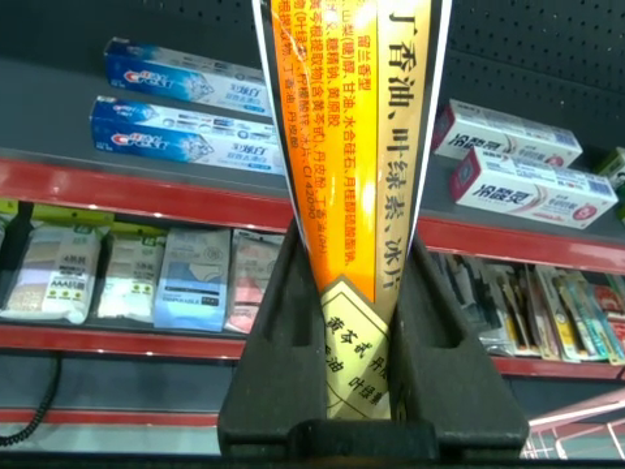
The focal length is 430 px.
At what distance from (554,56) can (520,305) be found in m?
0.56

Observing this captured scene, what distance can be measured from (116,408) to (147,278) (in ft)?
1.47

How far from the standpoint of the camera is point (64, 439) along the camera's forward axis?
1011mm

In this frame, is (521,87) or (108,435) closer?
(521,87)

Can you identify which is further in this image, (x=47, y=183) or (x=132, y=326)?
(x=132, y=326)

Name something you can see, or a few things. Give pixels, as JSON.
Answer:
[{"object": "held orange box", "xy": [347, 196]}]

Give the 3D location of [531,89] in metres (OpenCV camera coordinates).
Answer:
(0.367, -0.242, 0.717)

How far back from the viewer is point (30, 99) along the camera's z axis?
438 mm

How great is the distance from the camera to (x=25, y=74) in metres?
0.46

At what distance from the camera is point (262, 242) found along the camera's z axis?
2.835 feet

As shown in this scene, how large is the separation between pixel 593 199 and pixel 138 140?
0.52 m

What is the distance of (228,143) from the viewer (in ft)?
1.41

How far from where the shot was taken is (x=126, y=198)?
0.42 metres

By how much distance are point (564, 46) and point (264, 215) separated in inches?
22.21

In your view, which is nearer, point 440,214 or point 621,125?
point 440,214

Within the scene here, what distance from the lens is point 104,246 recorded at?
0.81 m

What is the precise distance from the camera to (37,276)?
72.4 centimetres

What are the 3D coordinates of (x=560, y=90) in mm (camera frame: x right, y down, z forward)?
(419, -243, 725)
